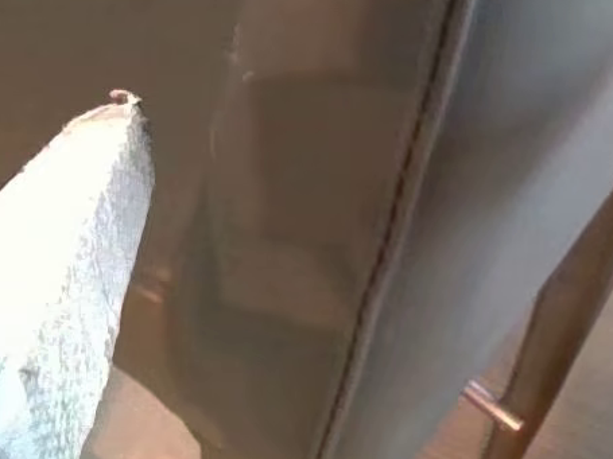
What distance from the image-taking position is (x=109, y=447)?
77.7 centimetres

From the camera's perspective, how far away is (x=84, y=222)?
11.0 cm

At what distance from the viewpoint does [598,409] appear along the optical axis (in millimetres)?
848

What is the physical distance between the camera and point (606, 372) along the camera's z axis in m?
0.88
